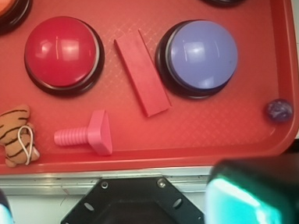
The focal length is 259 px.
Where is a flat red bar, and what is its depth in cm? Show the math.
Location: (142, 74)
Edge pixels: (125, 34), (159, 112)
Span in the image = √((159 − 125)² + (112 − 34)²) = 85 px
Real span ≈ 9.1 cm
Depth = focal length × real span / span in the image = 259 × 9.1 / 85 = 27.7 cm
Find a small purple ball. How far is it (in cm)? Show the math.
Location: (279, 108)
Edge pixels: (265, 111), (293, 111)
Span in the image = 293 − 265 = 28 px
Real span ≈ 2.9 cm
Depth = focal length × real span / span in the image = 259 × 2.9 / 28 = 26.8 cm
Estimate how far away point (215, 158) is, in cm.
27.6
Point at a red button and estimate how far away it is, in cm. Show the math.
Location: (61, 52)
Edge pixels: (62, 16), (62, 94)
Span in the image = 94 − 16 = 78 px
Real span ≈ 7.9 cm
Depth = focal length × real span / span in the image = 259 × 7.9 / 78 = 26.2 cm
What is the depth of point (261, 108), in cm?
29.4
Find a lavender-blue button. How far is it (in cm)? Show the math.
Location: (201, 55)
Edge pixels: (172, 33), (229, 79)
Span in the image = √((229 − 172)² + (79 − 33)²) = 73 px
Real span ≈ 7.6 cm
Depth = focal length × real span / span in the image = 259 × 7.6 / 73 = 27.0 cm
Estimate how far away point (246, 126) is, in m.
0.29
